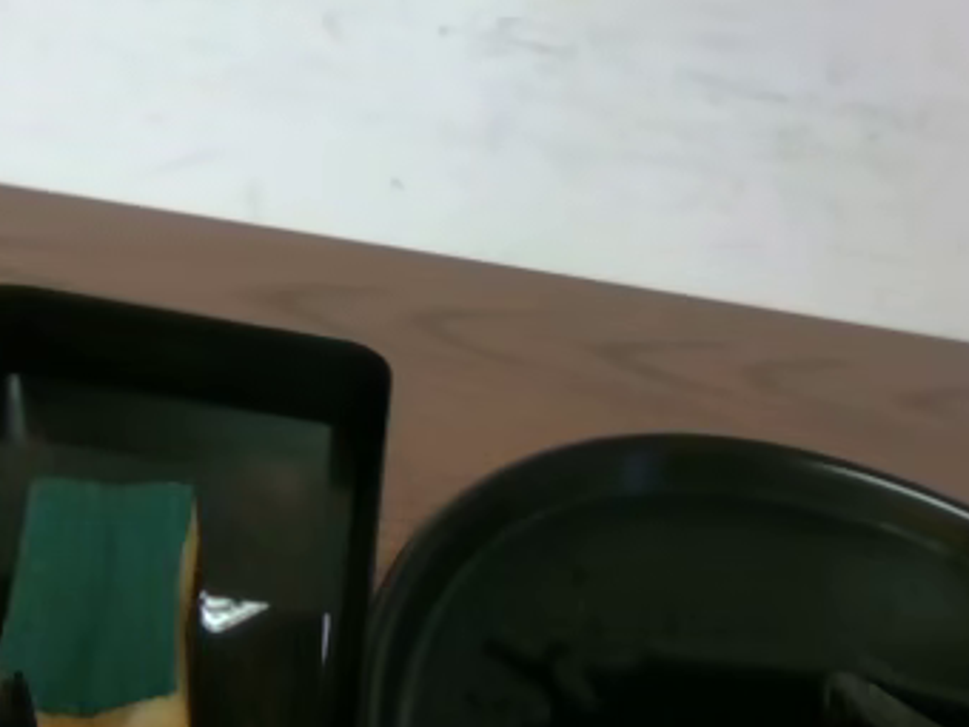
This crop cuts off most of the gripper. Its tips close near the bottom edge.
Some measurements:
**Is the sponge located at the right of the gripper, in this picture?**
no

